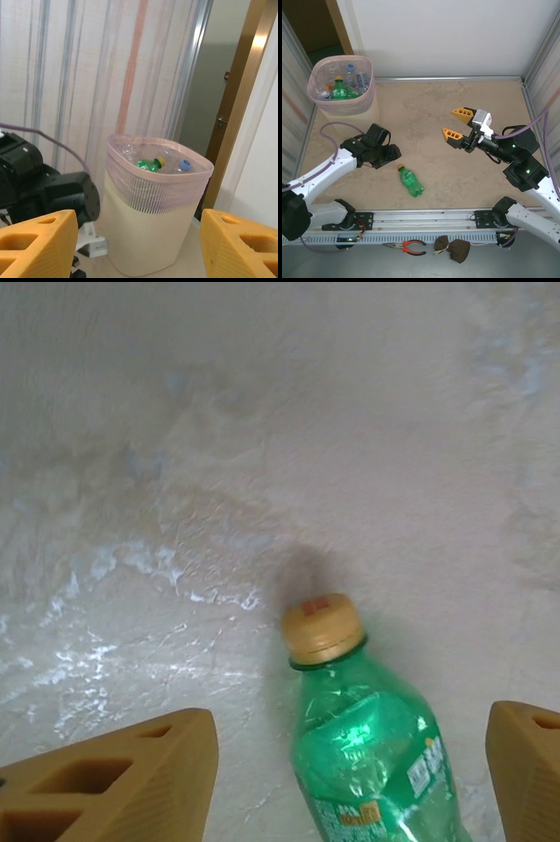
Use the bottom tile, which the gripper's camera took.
The scene depth at the yellow cap at pixel x=323, y=630 is 16.5 centimeters.
The arm's lateral step to align the jaws with the yellow cap at pixel x=323, y=630 is 0.9 centimeters left.
